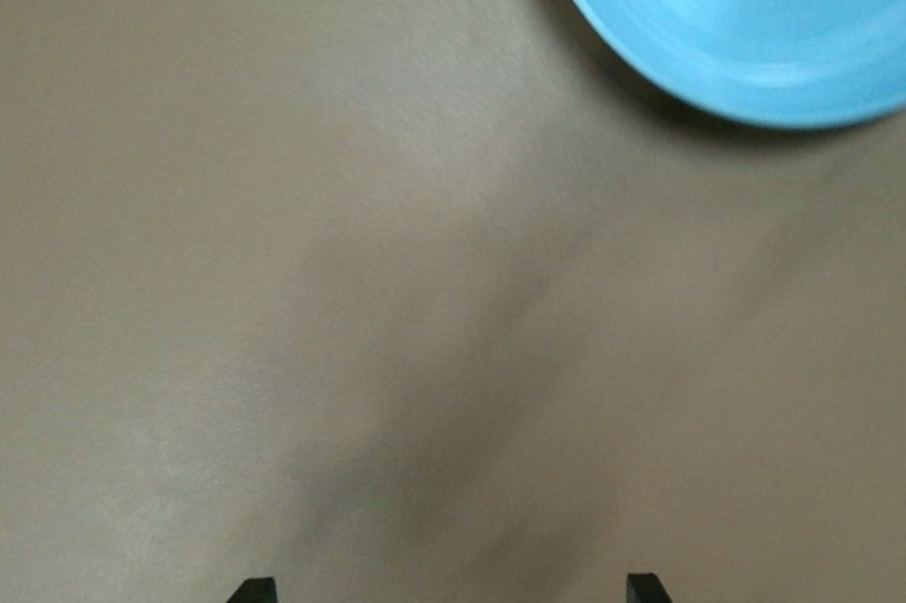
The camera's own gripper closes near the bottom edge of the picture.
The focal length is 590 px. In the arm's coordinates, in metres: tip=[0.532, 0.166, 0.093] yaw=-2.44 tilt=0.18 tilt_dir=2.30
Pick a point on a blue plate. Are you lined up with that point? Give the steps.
Blue plate: pixel (795, 61)
Going straight down, the gripper lands at: (463, 442)
Error right in the image ~ 0.121 m
Error up in the image ~ 0.149 m
Image right, in the arm's axes = (cos(yaw), sin(yaw)) = (cos(-2.44), sin(-2.44)) = (-0.764, -0.645)
Image up, in the arm's axes = (-sin(yaw), cos(yaw)) = (0.645, -0.764)
Move = error right * image right + error up * image up = 0.121 * (-0.764, -0.645) + 0.149 * (0.645, -0.764) = (0.004, -0.192) m
Goal = tip + move = (0.532, 0.166) + (0.004, -0.192) = (0.536, -0.026) m
Distance to move = sqrt(0.004**2 + (-0.192)**2) = 0.192 m
Lined up (within 0.02 m)? 0.192 >= 0.02, so no
